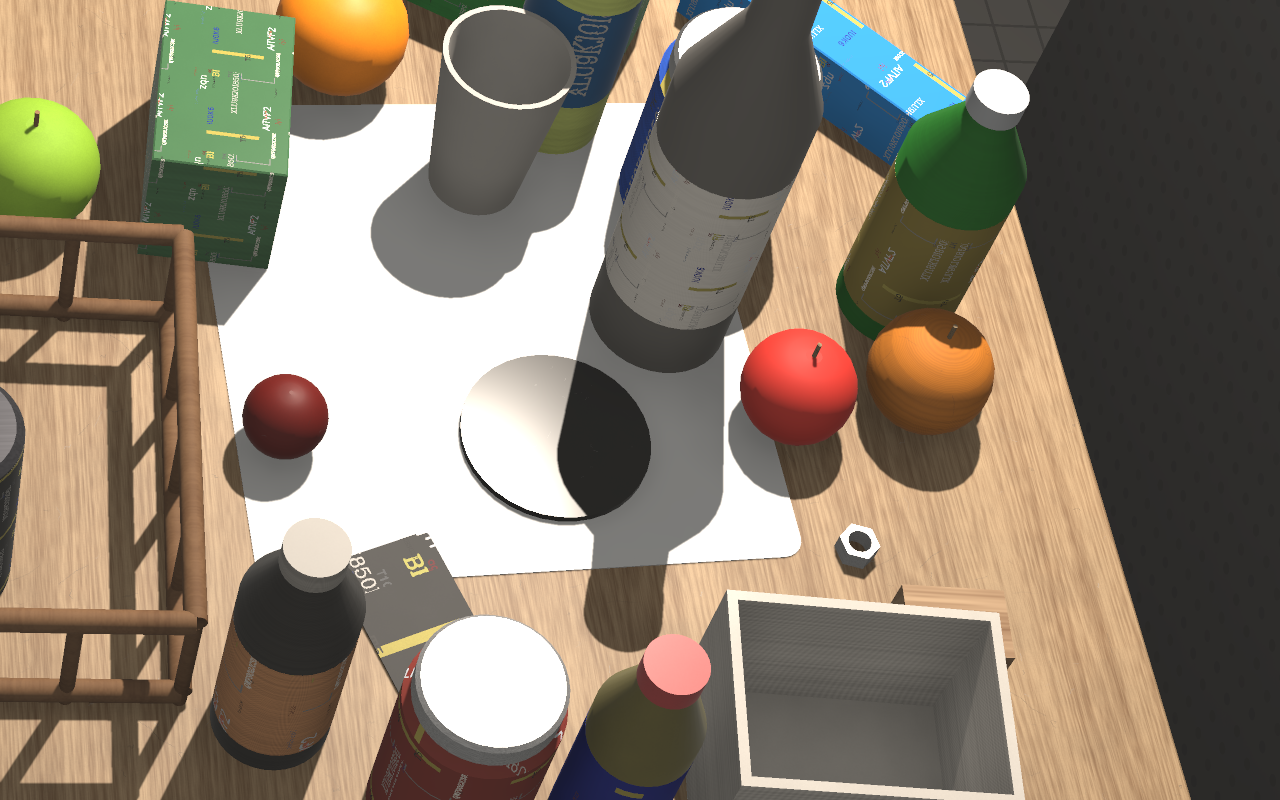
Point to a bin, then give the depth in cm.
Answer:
[854, 703], 140.4 cm

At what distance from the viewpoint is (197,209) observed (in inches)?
56.26

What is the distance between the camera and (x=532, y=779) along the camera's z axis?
1235mm

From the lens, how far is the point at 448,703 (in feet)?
3.966

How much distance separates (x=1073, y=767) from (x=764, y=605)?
206 millimetres

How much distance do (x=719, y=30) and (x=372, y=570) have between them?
0.315 metres

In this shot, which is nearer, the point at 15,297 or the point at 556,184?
the point at 15,297

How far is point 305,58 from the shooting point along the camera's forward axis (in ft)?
4.950

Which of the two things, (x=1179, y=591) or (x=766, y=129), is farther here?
(x=1179, y=591)

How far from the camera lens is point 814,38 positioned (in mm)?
1605

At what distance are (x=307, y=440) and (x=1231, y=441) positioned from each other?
0.717 metres

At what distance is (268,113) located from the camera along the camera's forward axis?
143.0cm

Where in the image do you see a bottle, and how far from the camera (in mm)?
(288, 649), 1222 mm

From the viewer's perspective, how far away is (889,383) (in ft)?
4.848

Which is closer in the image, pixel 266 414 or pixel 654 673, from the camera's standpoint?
pixel 654 673

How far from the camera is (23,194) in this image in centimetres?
140.6

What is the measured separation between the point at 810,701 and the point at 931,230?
0.258m

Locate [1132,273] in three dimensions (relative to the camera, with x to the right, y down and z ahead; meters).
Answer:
(0.348, -0.089, 1.977)

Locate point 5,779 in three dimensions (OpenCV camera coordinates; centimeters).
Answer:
(-28.9, 17.3, 127.4)
